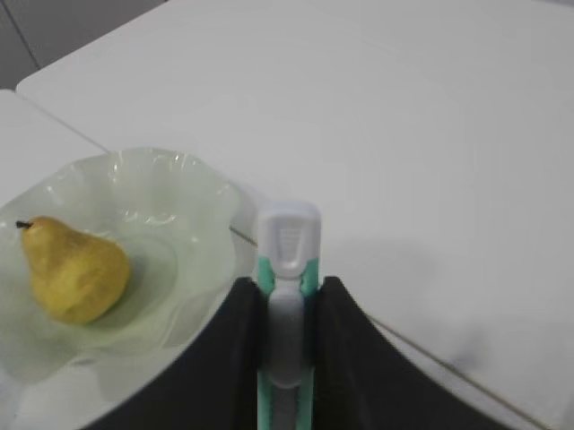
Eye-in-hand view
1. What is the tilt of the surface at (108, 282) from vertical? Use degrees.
12
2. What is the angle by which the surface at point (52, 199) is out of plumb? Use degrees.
46
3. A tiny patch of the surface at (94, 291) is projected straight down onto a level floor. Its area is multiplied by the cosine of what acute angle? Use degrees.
68
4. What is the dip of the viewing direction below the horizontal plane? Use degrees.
49
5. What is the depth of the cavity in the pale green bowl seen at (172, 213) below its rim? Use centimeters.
5.2
